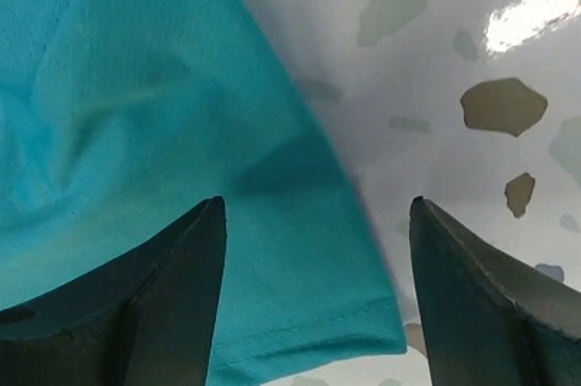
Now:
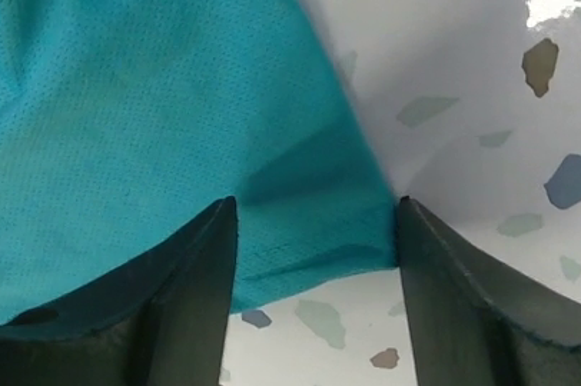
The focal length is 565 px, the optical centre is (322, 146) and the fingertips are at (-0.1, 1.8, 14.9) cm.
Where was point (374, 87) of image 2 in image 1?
[380, 201]
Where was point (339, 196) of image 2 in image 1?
[345, 292]
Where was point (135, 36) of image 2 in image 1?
[176, 155]
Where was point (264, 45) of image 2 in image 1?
[287, 162]
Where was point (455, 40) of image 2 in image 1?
[451, 170]
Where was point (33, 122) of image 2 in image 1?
[75, 224]
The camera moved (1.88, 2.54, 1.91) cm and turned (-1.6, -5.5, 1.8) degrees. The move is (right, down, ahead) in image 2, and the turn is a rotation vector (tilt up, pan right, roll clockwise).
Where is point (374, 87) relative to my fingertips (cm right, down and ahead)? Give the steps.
Same point in image 1: (380, 201)
Lens distortion: small
Corrected for the turn = (380, 201) rotated by (1.6, 5.5, -1.8) degrees = (437, 183)
Shift in y = 183 - 87 = 96 px
Pixels from centre = 183 - 146 = 37 px
Depth = (focal length · move down - pixels from centre · move ahead) / shift = (565 · 2.54 - 37 · 1.91) / 96 = (1435.1 - 70.67) / 96 = 1364.43 / 96 = 14.2 cm
Right of the camera = (x - centre x) · depth / focal length = (374 - 322) · 14.2 / 565 = 1.3 cm
Down from the camera = (y - centre y) · depth / focal length = (87 - 146) · 14.2 / 565 = -1.5 cm
From the fingertips = (right, down, depth) - fingertips = (1.3, -1.5, 14.2) - (-0.1, 1.8, 14.9) = (1.4, -3.3, -0.7) cm
If I closed now, would that point be between the fingertips? no
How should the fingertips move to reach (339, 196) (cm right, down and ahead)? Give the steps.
Same point in image 1: (345, 292)
Lens distortion: small
Corrected for the turn = (345, 292) rotated by (1.6, 5.5, -1.8) degrees = (404, 275)
Shift in y = 275 - 196 = 79 px
Pixels from centre = 275 - 146 = 129 px
Depth = (focal length · move down - pixels from centre · move ahead) / shift = (565 · 2.54 - 129 · 1.91) / 79 = (1435.1 - 246.39) / 79 = 1188.71 / 79 = 15.0 cm
Right of the camera = (x - centre x) · depth / focal length = (339 - 322) · 15.0 / 565 = 0.5 cm
Down from the camera = (y - centre y) · depth / focal length = (196 - 146) · 15.0 / 565 = 1.3 cm
From the fingertips = (right, down, depth) - fingertips = (0.5, 1.3, 15.0) - (-0.1, 1.8, 14.9) = (0.6, -0.5, 0.1) cm
If I closed now, would that point be between the fingertips? yes
